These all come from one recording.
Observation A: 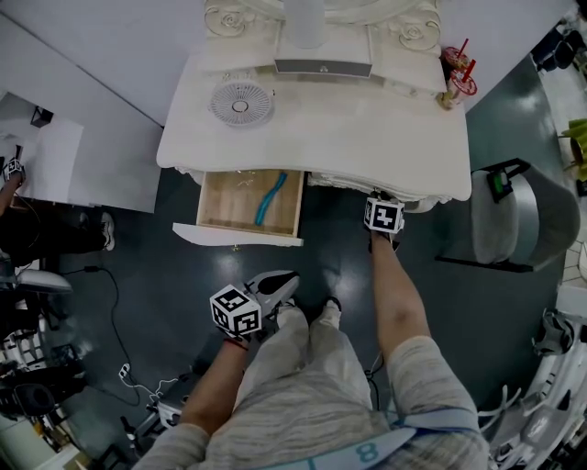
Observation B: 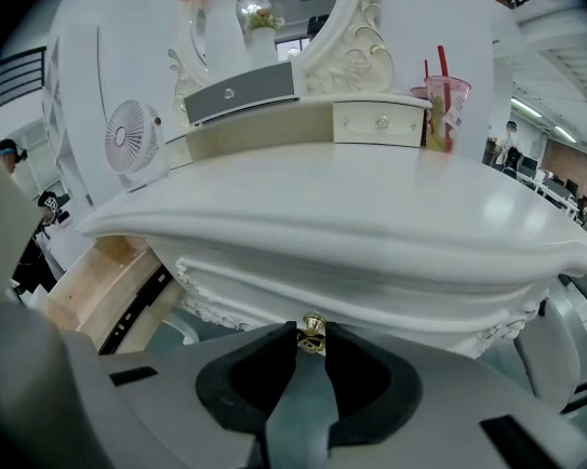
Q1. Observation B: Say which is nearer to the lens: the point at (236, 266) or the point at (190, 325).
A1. the point at (236, 266)

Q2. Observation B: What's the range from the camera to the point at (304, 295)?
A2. around 10.7 centimeters

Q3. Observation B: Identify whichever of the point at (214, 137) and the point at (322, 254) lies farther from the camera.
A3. the point at (214, 137)

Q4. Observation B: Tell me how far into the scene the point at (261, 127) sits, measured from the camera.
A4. around 35.2 centimeters

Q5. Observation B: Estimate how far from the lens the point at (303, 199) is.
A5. around 8.5 centimeters

